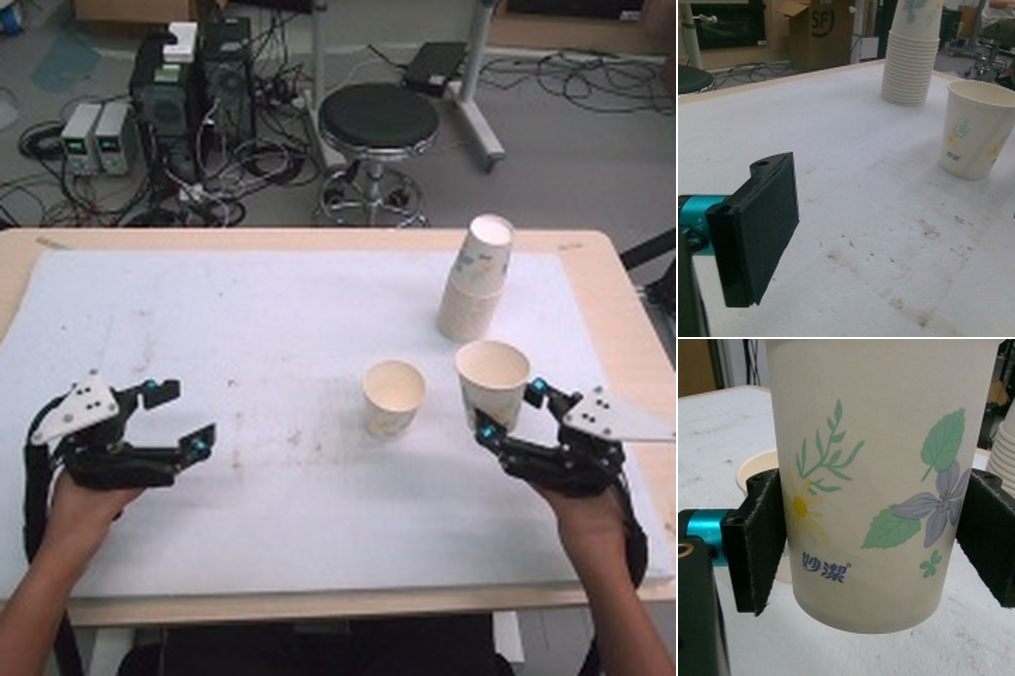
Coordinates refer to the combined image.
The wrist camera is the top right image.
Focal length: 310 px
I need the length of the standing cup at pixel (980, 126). Best guess, 9.7 centimetres.
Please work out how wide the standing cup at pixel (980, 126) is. About 5.9 centimetres across.
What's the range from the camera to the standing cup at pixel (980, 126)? Roughly 26.7 centimetres.
